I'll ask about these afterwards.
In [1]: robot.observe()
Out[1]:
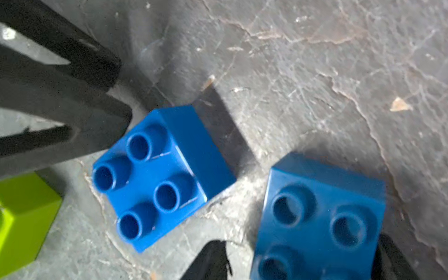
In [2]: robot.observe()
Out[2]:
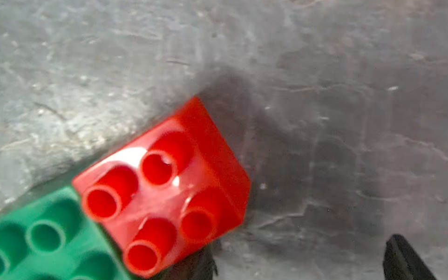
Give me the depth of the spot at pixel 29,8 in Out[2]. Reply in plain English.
I'd say 98 mm.
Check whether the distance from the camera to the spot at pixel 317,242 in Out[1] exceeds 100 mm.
nope
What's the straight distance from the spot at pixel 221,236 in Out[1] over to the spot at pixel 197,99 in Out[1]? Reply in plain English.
Straight line: 47 mm.
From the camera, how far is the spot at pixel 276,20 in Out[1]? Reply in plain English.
I'd estimate 102 mm.
